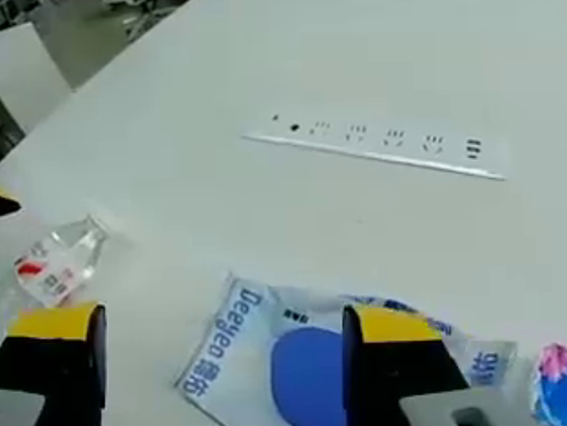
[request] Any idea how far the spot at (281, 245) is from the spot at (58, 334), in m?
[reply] Straight line: 0.255 m.
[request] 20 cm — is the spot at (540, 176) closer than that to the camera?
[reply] no
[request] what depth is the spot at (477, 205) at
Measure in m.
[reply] Maybe 0.302 m.
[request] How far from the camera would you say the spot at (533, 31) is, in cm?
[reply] 42.7 cm or so.
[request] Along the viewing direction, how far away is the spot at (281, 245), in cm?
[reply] Close to 33.0 cm.
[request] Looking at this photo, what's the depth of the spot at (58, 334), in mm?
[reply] 81 mm or so.
